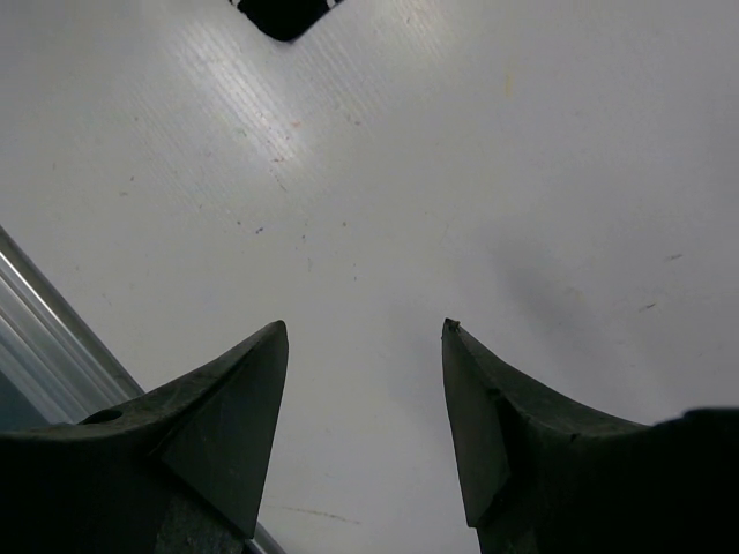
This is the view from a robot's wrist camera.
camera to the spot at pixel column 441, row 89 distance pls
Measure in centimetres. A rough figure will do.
28 centimetres
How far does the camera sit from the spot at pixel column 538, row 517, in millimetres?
64 millimetres
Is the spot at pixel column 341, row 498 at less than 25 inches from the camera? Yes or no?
yes
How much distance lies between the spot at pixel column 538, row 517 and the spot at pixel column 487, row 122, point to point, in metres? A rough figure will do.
0.26 metres
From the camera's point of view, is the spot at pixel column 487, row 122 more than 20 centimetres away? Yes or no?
yes
